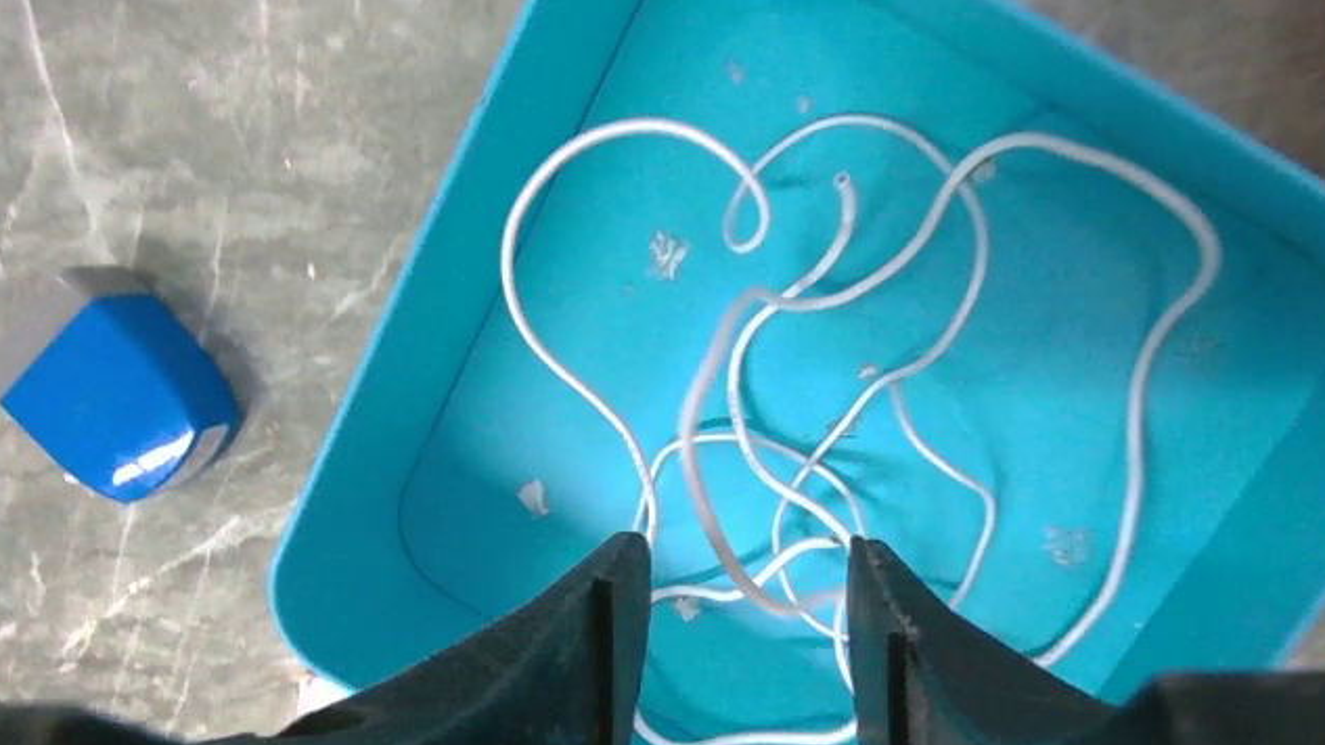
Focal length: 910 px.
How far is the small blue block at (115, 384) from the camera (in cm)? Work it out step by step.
True size: about 4.6 cm
Opposite edges: (47, 450), (179, 324)
Apparent size = sqrt((179 - 47)^2 + (450 - 324)^2) = 182 px
Depth = focal length * true size / apparent size = 910 * 4.6 / 182 = 23.0 cm
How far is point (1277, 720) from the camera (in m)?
0.03
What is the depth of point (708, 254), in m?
0.22
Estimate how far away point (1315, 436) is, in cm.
19.9
